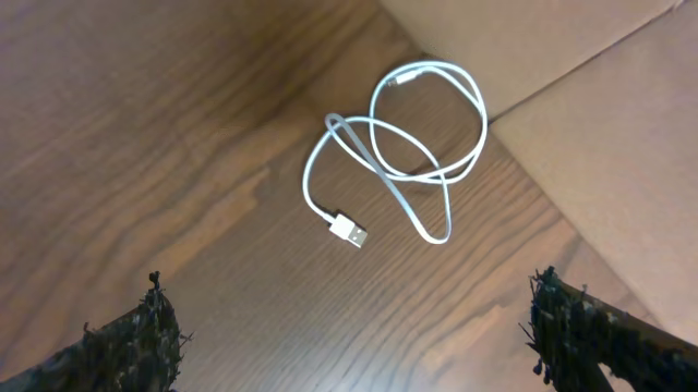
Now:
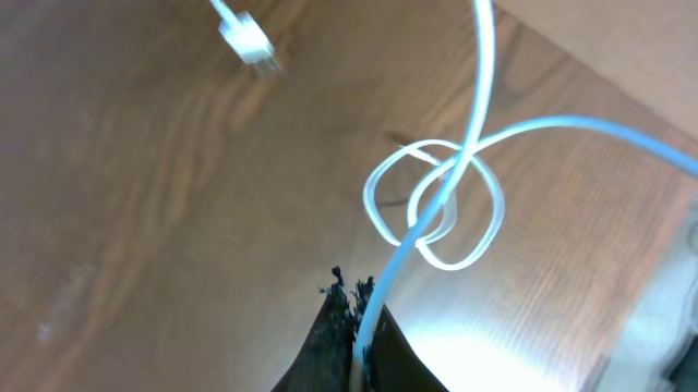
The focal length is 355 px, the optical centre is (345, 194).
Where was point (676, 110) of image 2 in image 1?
out of view
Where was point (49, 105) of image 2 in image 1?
out of view
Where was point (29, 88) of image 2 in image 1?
out of view
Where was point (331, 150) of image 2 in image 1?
[275, 356]
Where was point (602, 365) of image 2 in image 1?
out of view
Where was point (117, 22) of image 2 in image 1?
[24, 87]
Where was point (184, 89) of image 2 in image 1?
[88, 211]
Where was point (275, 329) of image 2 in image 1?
out of view
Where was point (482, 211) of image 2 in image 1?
out of view
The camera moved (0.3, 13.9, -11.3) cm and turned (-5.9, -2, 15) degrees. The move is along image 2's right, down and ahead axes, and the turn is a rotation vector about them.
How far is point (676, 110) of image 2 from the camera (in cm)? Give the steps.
Match in image 1: out of view, so can't triangulate
Depth ~ 39.3 cm
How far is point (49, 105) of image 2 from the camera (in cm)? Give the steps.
Match in image 1: out of view, so can't triangulate
Depth ~ 35.4 cm
